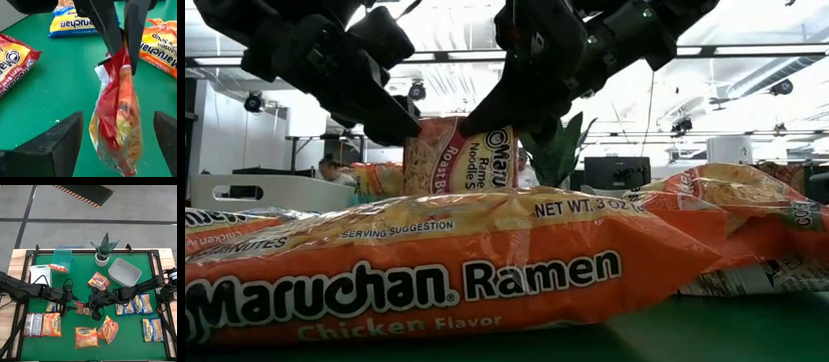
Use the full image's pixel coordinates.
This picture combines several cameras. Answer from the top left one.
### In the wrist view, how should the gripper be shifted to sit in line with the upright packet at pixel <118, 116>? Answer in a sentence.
In the wrist camera view, aligning the jaws with the upright packet at pixel <118, 116> takes a move of 0.2 cm to the left and 0.8 cm up.

